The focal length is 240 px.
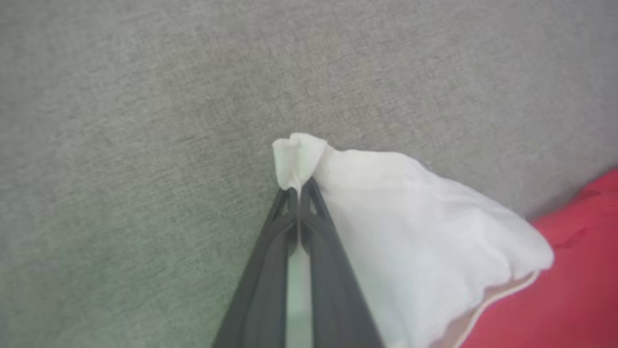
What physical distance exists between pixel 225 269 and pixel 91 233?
0.057 m

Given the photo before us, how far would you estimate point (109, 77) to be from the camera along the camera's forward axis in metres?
0.103

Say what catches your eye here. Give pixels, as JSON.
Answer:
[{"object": "white sleeve", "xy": [410, 231]}]

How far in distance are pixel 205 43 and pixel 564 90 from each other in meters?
0.220

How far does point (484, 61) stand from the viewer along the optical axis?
135 millimetres

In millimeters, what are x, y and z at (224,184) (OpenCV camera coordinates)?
(-37, 8, 105)

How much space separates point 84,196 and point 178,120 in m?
0.050

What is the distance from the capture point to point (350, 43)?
0.395 ft

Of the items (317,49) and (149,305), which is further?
(317,49)

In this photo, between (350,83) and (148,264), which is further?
(350,83)

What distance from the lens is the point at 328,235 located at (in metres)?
0.074

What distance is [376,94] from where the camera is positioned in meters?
0.121

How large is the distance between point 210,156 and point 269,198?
3.2 cm

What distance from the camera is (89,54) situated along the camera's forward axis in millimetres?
103

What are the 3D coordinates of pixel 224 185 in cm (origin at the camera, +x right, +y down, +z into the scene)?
(-3.7, 0.9, 10.5)

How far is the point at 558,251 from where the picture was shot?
12.7 centimetres

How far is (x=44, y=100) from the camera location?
0.097 metres

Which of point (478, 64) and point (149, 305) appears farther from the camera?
point (478, 64)
